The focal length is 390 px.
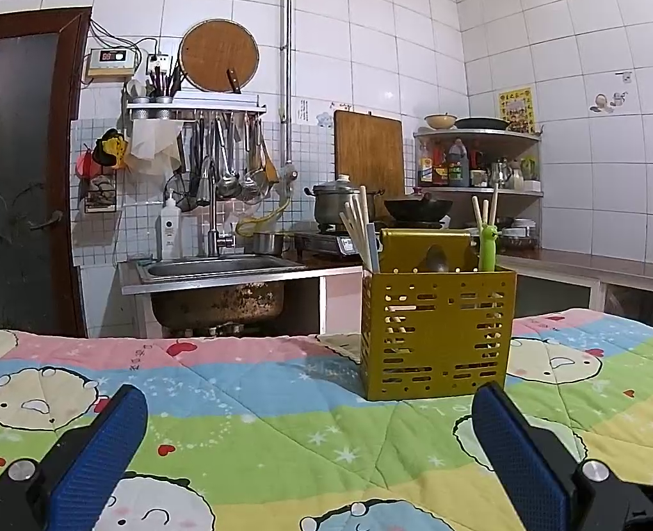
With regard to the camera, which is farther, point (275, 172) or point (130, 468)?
point (275, 172)

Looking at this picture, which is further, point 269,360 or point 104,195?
point 104,195

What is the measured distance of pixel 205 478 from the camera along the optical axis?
240 millimetres

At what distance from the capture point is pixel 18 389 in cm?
31.4

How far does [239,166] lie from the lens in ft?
5.23

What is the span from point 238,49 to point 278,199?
726 mm

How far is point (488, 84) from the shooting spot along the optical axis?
7.304ft

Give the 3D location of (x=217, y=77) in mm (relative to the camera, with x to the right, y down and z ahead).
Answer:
(-465, -821, 1542)

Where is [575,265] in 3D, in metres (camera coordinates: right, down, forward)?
(1.002, -0.007, 1.369)

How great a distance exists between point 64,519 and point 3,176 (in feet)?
5.64

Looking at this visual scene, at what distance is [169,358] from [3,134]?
1.46 m

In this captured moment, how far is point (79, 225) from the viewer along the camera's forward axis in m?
1.35

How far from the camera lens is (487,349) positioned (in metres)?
0.37

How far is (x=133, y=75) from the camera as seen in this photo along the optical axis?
53.50 inches

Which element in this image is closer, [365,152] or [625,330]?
[625,330]

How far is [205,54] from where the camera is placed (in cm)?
149.6

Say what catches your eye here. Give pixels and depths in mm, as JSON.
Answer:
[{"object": "sink", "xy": [212, 280], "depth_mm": 1070}, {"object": "yellow perforated utensil holder", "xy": [437, 332], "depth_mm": 370}, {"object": "quilt-covered table", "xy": [244, 433], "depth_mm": 303}, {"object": "green-handled utensil", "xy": [488, 248], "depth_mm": 417}, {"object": "brown door", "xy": [13, 177], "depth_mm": 1194}, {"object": "spoon", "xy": [434, 259], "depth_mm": 426}]

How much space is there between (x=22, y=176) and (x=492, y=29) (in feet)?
9.00
